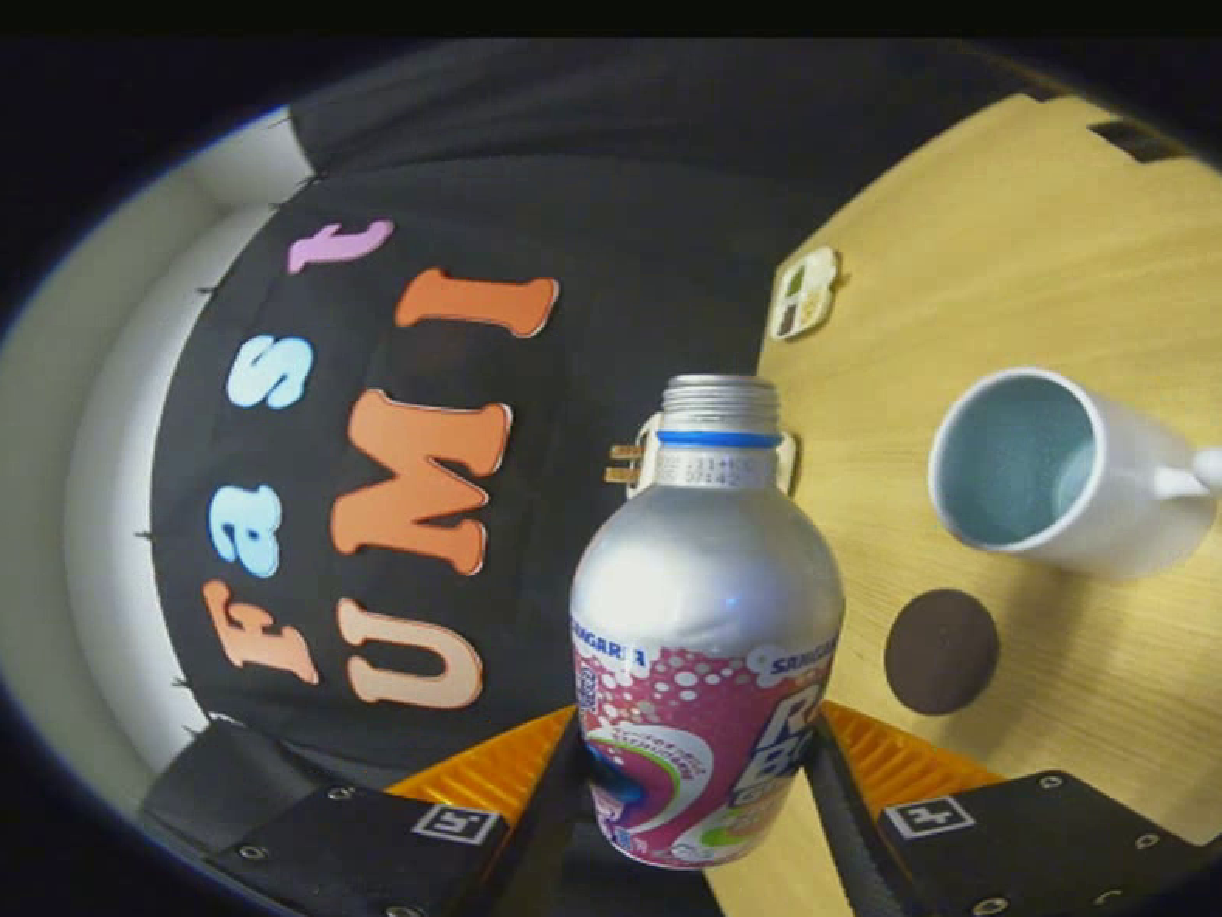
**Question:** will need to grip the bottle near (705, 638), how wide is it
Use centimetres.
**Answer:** Just about 5.8cm.

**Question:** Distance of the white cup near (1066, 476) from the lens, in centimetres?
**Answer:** 16.5cm.

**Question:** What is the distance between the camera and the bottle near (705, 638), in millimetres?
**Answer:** 94mm, roughly.

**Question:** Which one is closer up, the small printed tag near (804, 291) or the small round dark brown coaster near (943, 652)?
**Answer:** The small round dark brown coaster is closer to the camera.

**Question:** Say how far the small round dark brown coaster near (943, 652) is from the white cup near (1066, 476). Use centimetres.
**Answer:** 15.1cm or so.

